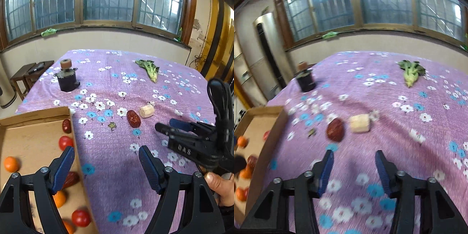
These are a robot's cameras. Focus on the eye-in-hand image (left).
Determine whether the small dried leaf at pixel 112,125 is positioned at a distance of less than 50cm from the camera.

yes

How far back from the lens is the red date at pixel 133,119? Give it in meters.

0.241

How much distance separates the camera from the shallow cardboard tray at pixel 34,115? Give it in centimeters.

19.6

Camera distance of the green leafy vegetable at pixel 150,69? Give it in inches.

16.5

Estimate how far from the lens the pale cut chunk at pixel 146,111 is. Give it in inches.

10.2

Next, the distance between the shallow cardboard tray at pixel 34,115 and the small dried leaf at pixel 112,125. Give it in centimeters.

17.9

